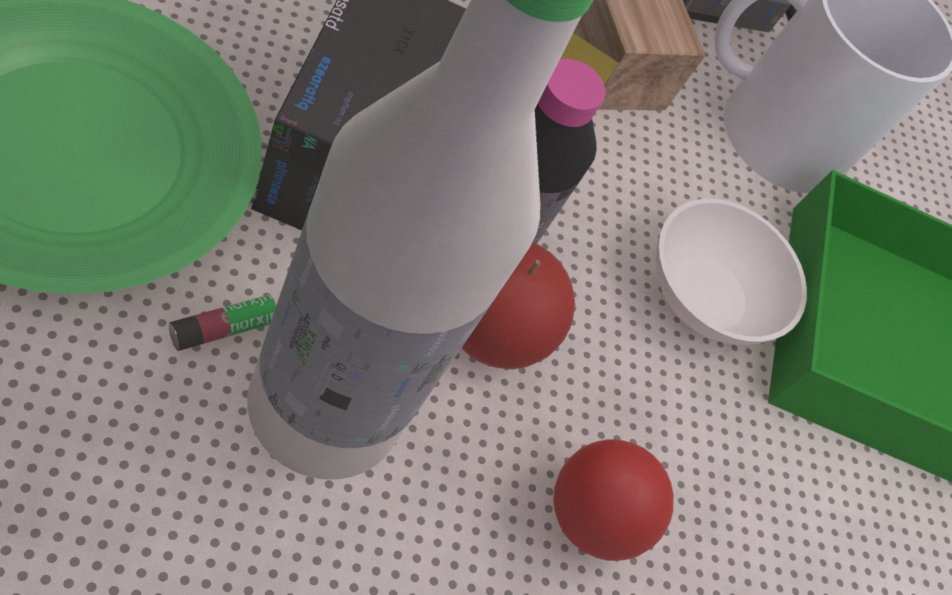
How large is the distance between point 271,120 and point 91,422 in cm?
19.9

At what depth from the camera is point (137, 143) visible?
1.817ft

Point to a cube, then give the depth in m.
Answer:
(642, 50), 0.634 m

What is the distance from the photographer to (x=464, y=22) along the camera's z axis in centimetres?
30.1

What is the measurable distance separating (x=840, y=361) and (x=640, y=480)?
0.680 ft

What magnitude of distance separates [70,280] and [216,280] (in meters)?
0.070

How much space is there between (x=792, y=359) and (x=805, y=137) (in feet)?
0.482

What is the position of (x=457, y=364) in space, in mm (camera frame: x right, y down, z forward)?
(-10, 34, 555)

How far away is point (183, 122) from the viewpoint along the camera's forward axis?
56.7 centimetres

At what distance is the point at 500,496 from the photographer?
52.6 centimetres

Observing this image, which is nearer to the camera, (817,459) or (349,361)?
(349,361)

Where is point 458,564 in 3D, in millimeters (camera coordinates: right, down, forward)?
(-8, 124, 503)

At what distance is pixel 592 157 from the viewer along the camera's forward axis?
53.2 centimetres

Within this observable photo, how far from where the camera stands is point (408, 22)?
555mm

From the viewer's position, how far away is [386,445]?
1.603 feet

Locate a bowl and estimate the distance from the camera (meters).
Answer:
(729, 273), 0.640 meters

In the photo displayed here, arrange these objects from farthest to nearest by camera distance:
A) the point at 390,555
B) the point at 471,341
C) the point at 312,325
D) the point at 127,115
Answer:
the point at 127,115
the point at 471,341
the point at 390,555
the point at 312,325

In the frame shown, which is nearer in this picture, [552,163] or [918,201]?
[552,163]

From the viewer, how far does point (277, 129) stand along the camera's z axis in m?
0.504
